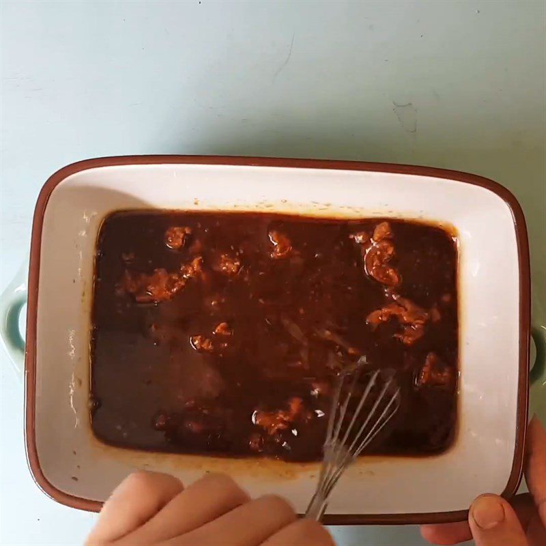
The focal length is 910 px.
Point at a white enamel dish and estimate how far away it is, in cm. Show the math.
Location: (284, 194)
Endpoints: (29, 303), (527, 347)
Size in the image = √((527 - 29)² + (347 - 303)²) = 500 px
Actual size ≈ 26.8 cm
Distance = focal length × actual size / size in the image = 910 × 26.8 / 500 = 48.8 cm
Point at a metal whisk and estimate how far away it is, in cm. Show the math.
Location: (353, 428)
Endpoints: (310, 518), (379, 370)
Size in the image = √((379 - 310)² + (518 - 370)²) = 163 px
Actual size ≈ 8.9 cm
Distance = focal length × actual size / size in the image = 910 × 8.9 / 163 = 49.7 cm
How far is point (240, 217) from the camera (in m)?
0.506
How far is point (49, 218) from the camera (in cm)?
47.2
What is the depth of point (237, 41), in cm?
52.1
